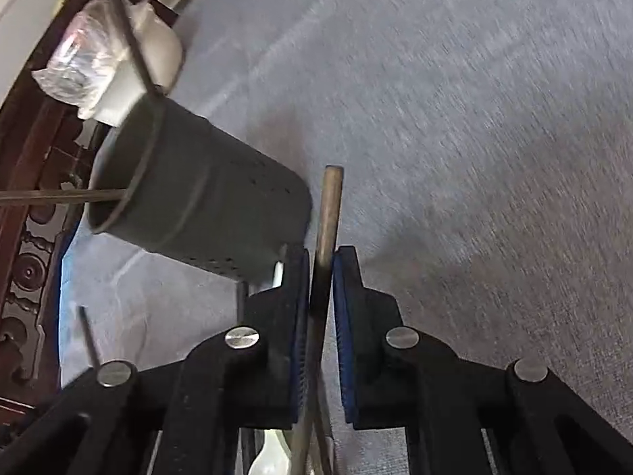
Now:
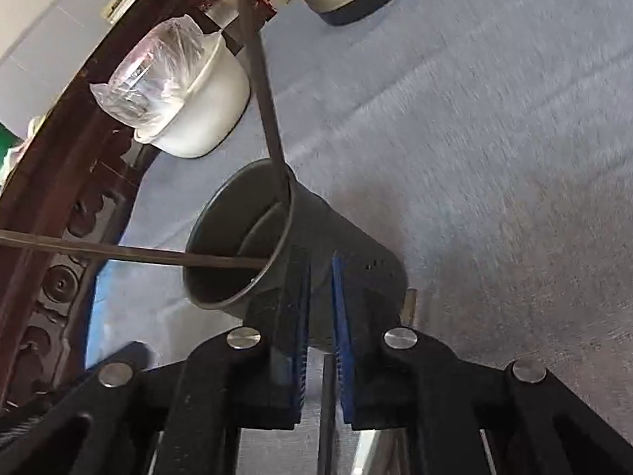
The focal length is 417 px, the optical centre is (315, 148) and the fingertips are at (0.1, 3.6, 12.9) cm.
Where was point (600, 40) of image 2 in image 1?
out of view
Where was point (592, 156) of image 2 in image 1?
[487, 45]
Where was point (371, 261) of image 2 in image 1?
[257, 175]
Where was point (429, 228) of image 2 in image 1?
[332, 144]
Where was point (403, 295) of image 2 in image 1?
[308, 213]
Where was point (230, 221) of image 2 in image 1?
[127, 162]
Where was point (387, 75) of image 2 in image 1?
[297, 11]
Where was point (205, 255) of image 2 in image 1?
[108, 189]
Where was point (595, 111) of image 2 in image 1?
[489, 3]
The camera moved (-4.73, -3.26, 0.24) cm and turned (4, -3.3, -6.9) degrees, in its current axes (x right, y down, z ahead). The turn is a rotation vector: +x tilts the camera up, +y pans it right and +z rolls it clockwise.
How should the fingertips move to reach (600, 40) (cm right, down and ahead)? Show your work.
In image 1: out of view, so can't triangulate
Depth by eye ~ 22.4 cm
Right of the camera ~ 19.0 cm
Down from the camera ~ -7.2 cm
From the fingertips = (right, down, depth) - fingertips = (19.0, -7.2, 22.4) - (0.1, 3.6, 12.9) = (18.9, -10.8, 9.5) cm
Between the fingers? no
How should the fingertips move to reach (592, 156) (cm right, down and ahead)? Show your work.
In image 1: (487, 45)
Lens distortion: too large to triangulate
Depth by eye ~ 19.2 cm
Right of the camera ~ 15.1 cm
Down from the camera ~ 0.5 cm
From the fingertips = (right, down, depth) - fingertips = (15.1, 0.5, 19.2) - (0.1, 3.6, 12.9) = (15.0, -3.1, 6.3) cm
Between the fingers? no
